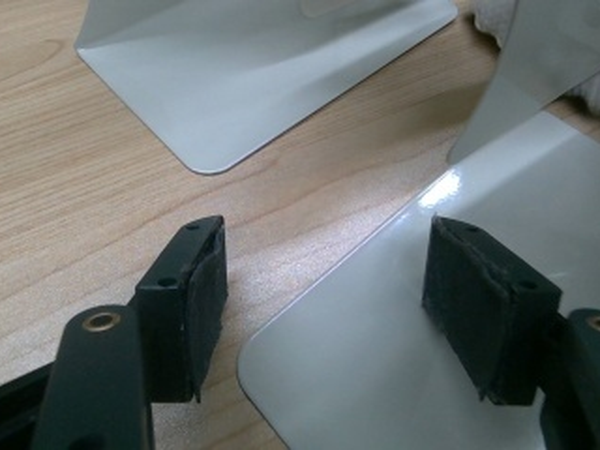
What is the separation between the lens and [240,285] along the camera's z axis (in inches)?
4.33

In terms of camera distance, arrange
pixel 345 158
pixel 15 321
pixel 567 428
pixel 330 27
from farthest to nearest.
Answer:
pixel 330 27 → pixel 345 158 → pixel 15 321 → pixel 567 428

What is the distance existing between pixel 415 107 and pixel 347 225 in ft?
0.188

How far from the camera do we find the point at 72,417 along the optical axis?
0.045m

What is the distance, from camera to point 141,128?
137 millimetres

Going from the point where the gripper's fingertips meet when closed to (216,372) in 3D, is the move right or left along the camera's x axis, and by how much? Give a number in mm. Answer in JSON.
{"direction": "left", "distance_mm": 26}

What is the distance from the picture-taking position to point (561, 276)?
11.6 cm

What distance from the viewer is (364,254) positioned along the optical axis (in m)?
0.117

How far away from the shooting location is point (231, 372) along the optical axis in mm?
98

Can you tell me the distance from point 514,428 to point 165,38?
0.174 metres

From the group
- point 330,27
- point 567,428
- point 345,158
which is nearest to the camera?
point 567,428

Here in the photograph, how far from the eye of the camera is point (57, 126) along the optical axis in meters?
0.136

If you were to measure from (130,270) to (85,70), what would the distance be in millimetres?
89

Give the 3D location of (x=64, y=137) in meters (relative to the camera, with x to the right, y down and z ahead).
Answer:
(-0.079, -0.029, 0.134)

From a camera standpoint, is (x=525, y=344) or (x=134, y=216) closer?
(x=525, y=344)

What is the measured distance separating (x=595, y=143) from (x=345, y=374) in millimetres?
119

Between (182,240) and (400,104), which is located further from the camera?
(400,104)

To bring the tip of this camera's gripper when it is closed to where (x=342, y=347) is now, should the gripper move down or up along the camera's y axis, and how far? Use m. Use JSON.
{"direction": "down", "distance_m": 0.023}

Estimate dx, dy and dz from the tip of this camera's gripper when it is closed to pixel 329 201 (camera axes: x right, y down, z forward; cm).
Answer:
(0.3, -1.5, 1.1)

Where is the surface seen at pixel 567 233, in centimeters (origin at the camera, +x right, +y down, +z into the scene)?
(8.0, 0.3, 12.3)

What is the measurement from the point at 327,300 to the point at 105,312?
0.196 feet

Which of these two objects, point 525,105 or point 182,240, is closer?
point 182,240

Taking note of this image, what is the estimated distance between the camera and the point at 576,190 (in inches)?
5.18

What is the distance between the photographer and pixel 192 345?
0.068 meters

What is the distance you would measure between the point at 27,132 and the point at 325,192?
0.103 meters

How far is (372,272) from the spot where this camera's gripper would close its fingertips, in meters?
0.015

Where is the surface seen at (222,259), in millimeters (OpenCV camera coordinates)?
(-17, 8, 89)
